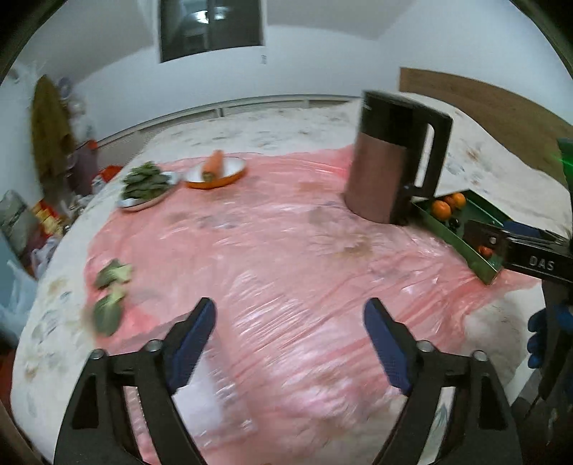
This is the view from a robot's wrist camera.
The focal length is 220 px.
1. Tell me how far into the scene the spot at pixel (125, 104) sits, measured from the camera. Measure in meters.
Around 1.288 meters
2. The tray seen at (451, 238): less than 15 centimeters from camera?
Nope
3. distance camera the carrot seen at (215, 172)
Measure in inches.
Around 19.0 inches
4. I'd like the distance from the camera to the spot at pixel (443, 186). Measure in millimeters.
Around 494 millimeters
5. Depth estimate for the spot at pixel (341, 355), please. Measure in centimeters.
Around 18.9 centimeters
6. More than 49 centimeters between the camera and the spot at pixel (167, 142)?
Yep
